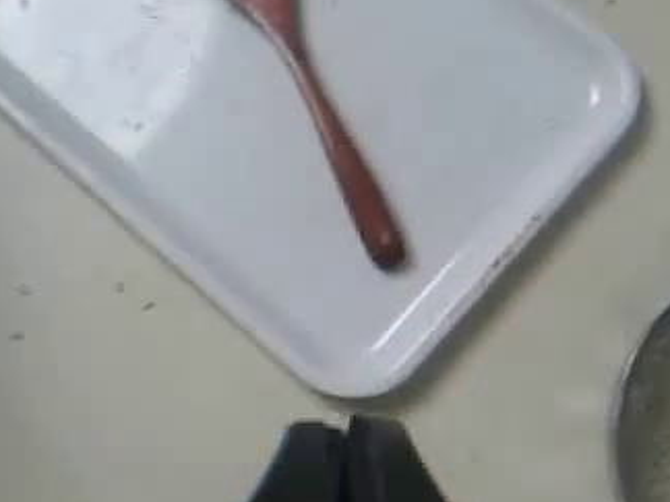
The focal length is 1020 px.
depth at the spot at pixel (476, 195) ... 421 millimeters
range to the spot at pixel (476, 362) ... 405 millimeters
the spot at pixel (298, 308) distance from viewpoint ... 414 millimeters
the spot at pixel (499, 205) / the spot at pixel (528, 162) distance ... 23 millimeters
